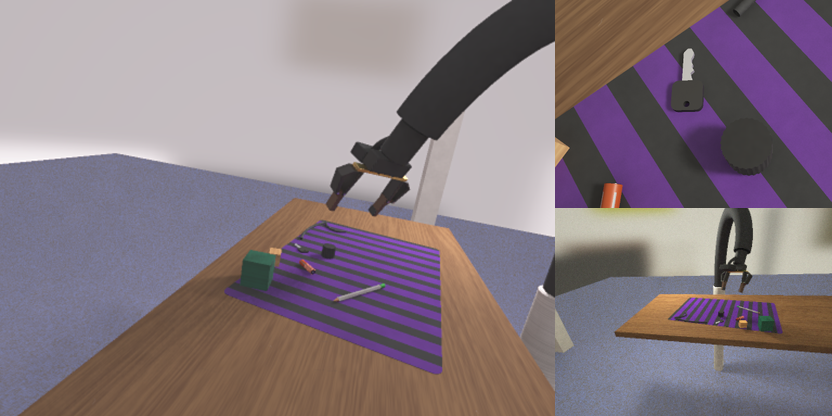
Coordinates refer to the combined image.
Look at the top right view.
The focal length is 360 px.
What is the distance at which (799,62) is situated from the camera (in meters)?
0.222

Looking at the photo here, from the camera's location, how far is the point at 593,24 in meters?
0.266

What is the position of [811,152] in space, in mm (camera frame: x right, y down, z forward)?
(68, 28, 202)

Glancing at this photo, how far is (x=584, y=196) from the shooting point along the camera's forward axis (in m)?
0.222

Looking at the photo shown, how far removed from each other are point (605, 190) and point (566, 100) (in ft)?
0.240

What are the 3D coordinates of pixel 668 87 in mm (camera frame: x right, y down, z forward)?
(-16, -11, 235)

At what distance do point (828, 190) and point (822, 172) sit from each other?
10mm

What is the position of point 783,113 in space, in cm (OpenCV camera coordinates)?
(5.5, 0.6, 21.3)

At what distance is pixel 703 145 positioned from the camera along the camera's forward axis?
0.217 meters

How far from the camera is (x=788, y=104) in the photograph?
214 millimetres

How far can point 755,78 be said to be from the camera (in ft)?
0.737

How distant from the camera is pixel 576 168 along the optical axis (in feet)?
0.753

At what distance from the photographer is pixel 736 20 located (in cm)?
24.1

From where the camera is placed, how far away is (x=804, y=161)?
20.1cm
